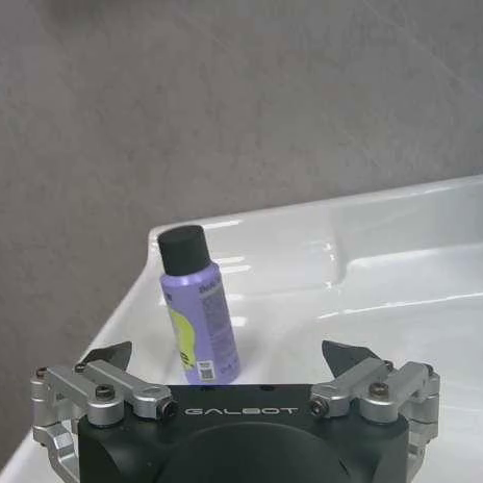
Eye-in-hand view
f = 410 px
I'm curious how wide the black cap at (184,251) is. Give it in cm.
Roughly 3.1 centimetres.
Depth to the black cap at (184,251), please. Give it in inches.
Roughly 10.5 inches.
